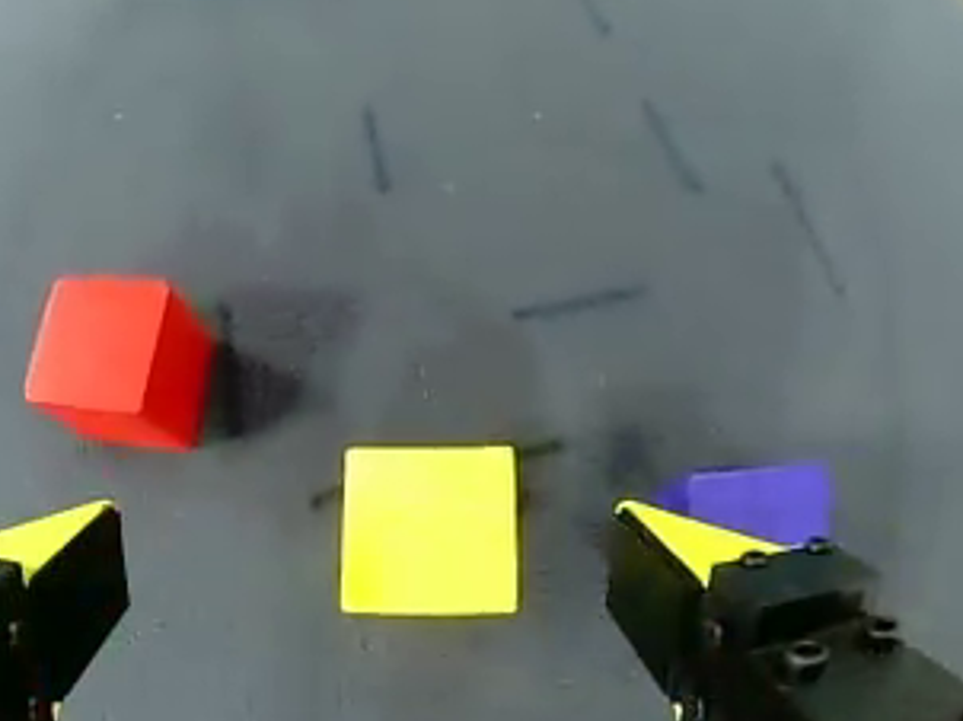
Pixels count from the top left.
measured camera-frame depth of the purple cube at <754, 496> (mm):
106
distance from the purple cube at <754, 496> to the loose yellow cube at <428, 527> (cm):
6.0
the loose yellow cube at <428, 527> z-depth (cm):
11.0
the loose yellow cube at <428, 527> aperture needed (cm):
3.0
